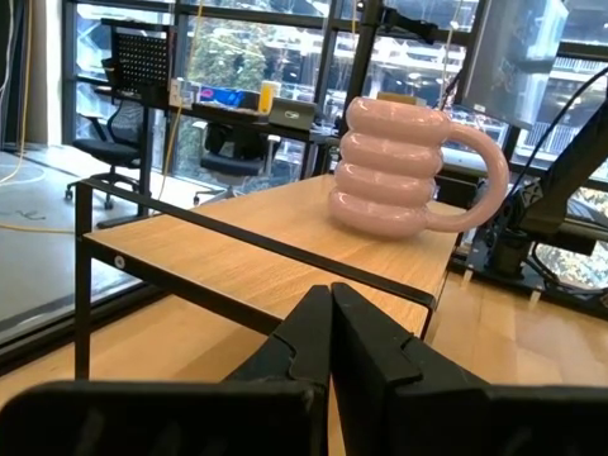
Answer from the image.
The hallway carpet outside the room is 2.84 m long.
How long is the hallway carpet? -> The hallway carpet is 2.84 m long.
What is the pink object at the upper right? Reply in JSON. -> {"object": "mug"}
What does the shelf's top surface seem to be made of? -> Light-coloured wood
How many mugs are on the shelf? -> Just one
Which is at less depth: the spot at (251,115) or the spot at (369,371)? -> The spot at (369,371)
please estimate depth for the spot at (57,117)
[feet] -> Approx. 11.1 ft
From the spot at (57,117), how far is the mug located at (416,171) in feet? -> Approx. 12.6 ft
How far back from the lens is the mug located at (416,171) in feet? -> Approx. 1.0 ft
